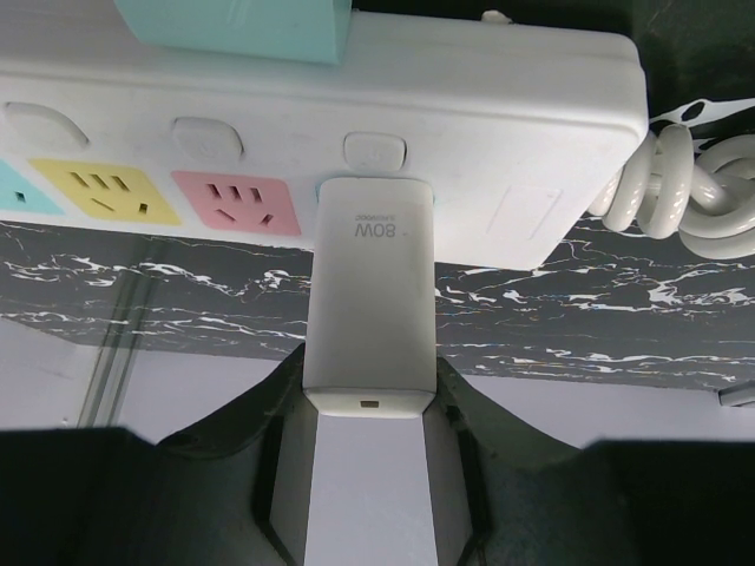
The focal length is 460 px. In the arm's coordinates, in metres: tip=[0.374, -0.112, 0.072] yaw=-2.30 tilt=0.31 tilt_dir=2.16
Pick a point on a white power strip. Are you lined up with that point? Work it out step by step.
White power strip: at (514, 118)
Where the gripper would land: (382, 255)
Gap right in the image ≈ 0.027 m
Gap up in the image ≈ 0.069 m
Image right, in the arm's axes = (cos(yaw), sin(yaw)) = (cos(-2.30), sin(-2.30)) = (-0.666, -0.746)
Image up, in the arm's axes = (-sin(yaw), cos(yaw)) = (0.746, -0.666)
Move = gap right × image right + gap up × image up = 0.027 × (-0.666, -0.746) + 0.069 × (0.746, -0.666) = (0.033, -0.066) m
New position = tip + move = (0.374, -0.112) + (0.033, -0.066) = (0.407, -0.178) m
Distance to move = √(0.033² + (-0.066)²) = 0.074 m
Lined up (within 0.02 m)? 0.074 ≥ 0.02, so no
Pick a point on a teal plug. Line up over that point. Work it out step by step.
Teal plug: at (297, 30)
Where the gripper would land: (382, 255)
Gap right in the image ≈ -0.018 m
Gap up in the image ≈ 0.085 m
Image right, in the arm's axes = (cos(yaw), sin(yaw)) = (cos(-2.30), sin(-2.30)) = (-0.666, -0.746)
Image up, in the arm's axes = (-sin(yaw), cos(yaw)) = (0.746, -0.666)
Move = gap right × image right + gap up × image up = -0.018 × (-0.666, -0.746) + 0.085 × (0.746, -0.666) = (0.075, -0.043) m
New position = tip + move = (0.374, -0.112) + (0.075, -0.043) = (0.449, -0.155) m
Distance to move = √(0.075² + (-0.043)²) = 0.086 m
Lined up before the move (within 0.02 m)? 0.086 ≥ 0.02, so no
